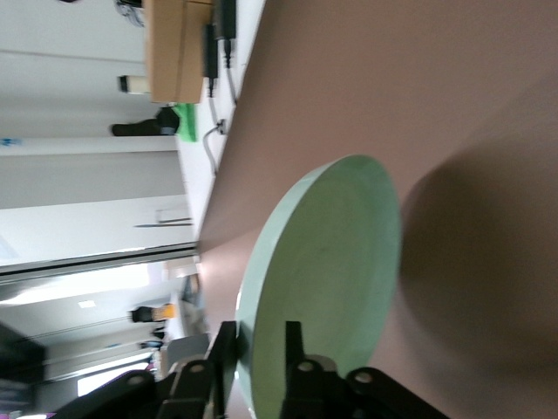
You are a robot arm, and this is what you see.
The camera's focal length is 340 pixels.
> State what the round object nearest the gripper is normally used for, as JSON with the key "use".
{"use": "serving or holding food"}
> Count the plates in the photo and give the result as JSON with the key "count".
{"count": 1}
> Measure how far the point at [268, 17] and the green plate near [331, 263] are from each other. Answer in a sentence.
I'd say 39.3 centimeters.
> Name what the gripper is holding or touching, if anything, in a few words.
A pale green plate
